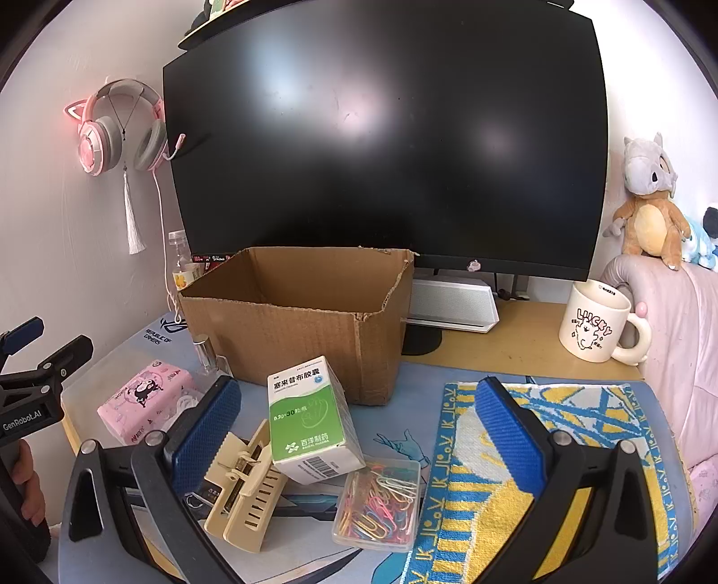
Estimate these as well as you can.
Query: Checking: how far is the cream hair clip at column 245, row 485 from my camera right now? Tell me briefly.
Result: About 13.0 cm from the camera.
Query: Quick one: depth of the green-and-white medicine box at column 310, row 418? Tell me briefly.
Result: The camera is 15.7 cm from the green-and-white medicine box at column 310, row 418.
Query: Which has the lower depth value, the spot at column 579, row 342 or the spot at column 539, row 95? Tell me briefly.
Result: Going with the spot at column 539, row 95.
Query: Give me the depth of the spot at column 545, row 269. Tell me briefly.
Result: Maybe 29.0 cm.
Query: Between the spot at column 370, row 168 and the spot at column 366, row 256, how much farther out is the latter? Tell me briefly.
Result: Roughly 4.8 cm.
Query: Report the depth value at the spot at column 133, row 203. Tell me briefly.
Result: Maybe 35.8 cm.
Query: Measure the green-and-white medicine box at column 310, row 418 to the cream hair clip at column 245, row 485, straight line. Tell me briefly.
Result: Around 6.3 cm, point to point.
Query: distance from camera to the spot at column 255, row 92? Tell me briefly.
Result: Close to 25.8 cm.
